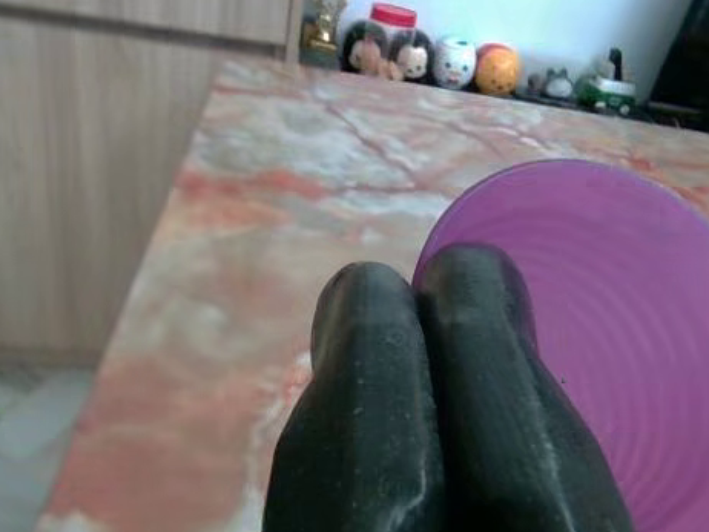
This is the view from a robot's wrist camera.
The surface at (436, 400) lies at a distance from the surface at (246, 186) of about 42.6 centimetres.
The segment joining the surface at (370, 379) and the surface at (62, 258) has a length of 112.0 centimetres.
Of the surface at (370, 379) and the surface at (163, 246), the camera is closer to the surface at (370, 379).
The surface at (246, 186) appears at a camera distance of 47.9 centimetres.
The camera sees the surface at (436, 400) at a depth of 7.0 centimetres.
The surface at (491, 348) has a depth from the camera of 7.2 centimetres.
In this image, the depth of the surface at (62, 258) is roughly 107.0 centimetres.
